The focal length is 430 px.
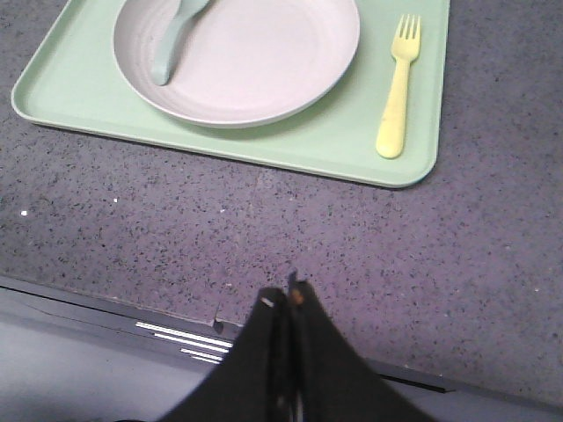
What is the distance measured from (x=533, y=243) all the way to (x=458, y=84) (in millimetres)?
156

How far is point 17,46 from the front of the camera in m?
0.436

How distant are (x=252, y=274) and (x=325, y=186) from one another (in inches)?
3.65

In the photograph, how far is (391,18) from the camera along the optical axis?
1.421 ft

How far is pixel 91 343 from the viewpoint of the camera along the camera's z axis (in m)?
1.203

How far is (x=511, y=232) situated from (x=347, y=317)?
0.141m

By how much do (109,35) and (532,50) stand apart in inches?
16.06

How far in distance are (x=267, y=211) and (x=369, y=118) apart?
0.125 metres

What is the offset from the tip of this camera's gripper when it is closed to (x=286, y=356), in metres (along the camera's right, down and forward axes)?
(-0.001, 0.001, -0.026)

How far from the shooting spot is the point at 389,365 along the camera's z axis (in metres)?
0.291

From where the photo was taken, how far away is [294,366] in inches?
3.74

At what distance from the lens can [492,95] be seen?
1.270ft

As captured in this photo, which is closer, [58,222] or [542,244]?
[542,244]

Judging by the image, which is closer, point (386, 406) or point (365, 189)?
point (386, 406)

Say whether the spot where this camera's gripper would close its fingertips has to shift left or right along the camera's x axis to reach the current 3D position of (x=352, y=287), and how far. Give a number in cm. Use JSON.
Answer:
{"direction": "right", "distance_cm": 5.0}

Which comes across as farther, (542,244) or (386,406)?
(542,244)

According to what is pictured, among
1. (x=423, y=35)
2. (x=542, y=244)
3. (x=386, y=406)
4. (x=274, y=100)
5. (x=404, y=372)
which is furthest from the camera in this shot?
(x=423, y=35)

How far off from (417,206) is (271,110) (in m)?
0.150

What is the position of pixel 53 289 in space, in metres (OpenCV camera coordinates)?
(-0.169, 0.067, 0.327)

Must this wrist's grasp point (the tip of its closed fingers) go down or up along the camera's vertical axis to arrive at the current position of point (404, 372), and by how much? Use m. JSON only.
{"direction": "down", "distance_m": 0.085}

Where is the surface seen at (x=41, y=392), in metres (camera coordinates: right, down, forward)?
(-0.625, 0.506, 1.152)

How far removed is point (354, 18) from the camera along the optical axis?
0.400m

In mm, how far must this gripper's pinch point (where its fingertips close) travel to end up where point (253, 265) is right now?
210

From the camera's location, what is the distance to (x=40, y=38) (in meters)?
0.440

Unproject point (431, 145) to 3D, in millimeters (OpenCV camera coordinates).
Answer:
(125, -45, 357)

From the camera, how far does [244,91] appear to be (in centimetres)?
39.7

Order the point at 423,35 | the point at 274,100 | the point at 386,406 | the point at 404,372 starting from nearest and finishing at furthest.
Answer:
the point at 386,406 → the point at 404,372 → the point at 274,100 → the point at 423,35
